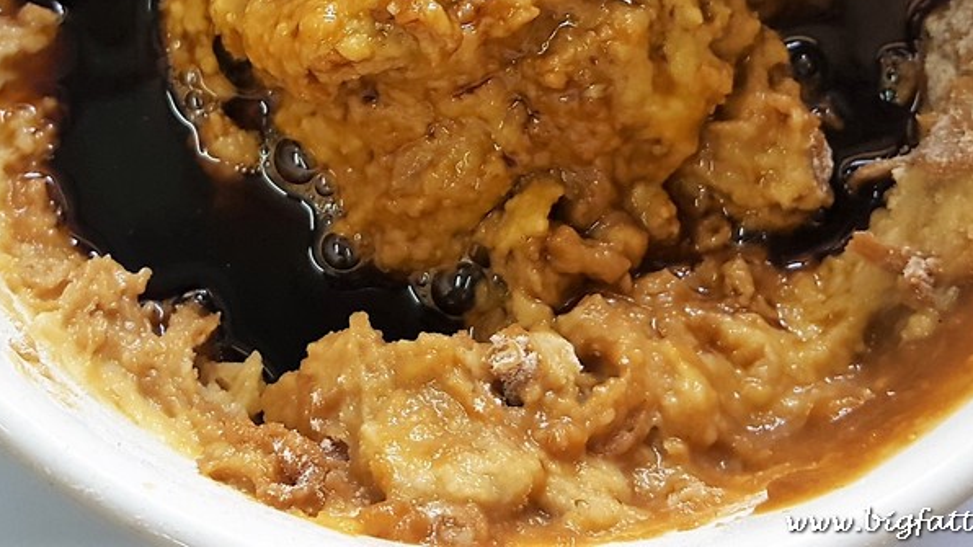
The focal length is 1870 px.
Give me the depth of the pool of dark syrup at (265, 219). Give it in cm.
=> Around 31.3 centimeters.
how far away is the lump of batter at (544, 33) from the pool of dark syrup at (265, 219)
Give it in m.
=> Around 0.060 meters, point to point.
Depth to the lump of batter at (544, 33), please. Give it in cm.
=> I'd say 29.1 centimeters.
